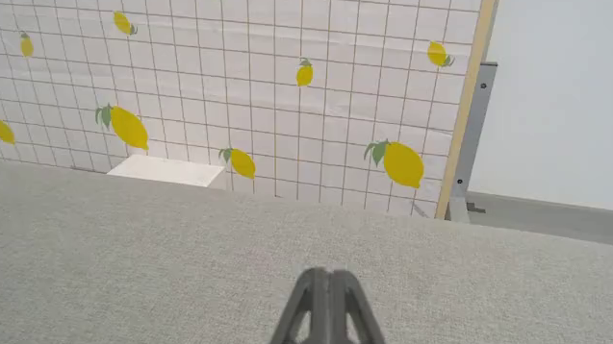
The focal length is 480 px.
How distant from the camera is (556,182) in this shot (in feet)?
3.520

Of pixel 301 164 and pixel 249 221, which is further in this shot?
pixel 301 164

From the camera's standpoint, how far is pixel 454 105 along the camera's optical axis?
2.826 ft

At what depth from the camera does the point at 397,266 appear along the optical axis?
362 mm

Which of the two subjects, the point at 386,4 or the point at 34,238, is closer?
the point at 34,238

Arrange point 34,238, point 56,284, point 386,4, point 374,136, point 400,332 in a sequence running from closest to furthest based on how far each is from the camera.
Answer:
point 400,332
point 56,284
point 34,238
point 386,4
point 374,136

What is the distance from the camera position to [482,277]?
360mm

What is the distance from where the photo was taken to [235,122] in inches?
38.48

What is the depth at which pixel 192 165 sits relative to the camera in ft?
3.376

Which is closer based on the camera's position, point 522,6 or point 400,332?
point 400,332

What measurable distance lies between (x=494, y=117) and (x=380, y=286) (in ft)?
2.689

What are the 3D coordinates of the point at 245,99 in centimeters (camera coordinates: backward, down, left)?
(-95.3, -13.9, 11.6)

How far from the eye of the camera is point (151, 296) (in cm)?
31.7

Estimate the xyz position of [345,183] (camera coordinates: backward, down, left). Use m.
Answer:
(-0.975, 0.024, -0.083)

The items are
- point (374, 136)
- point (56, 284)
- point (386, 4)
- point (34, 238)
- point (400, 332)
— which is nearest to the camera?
point (400, 332)

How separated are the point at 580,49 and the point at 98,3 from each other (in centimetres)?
93.2

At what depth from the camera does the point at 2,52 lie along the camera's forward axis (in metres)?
1.033

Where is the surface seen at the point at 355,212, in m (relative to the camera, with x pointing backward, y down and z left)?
(-0.443, 0.039, -0.047)

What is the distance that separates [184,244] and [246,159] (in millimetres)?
635

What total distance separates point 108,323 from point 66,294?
1.80 inches

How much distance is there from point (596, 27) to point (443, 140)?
1.229ft

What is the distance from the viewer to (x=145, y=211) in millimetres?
423

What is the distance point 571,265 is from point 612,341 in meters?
0.094
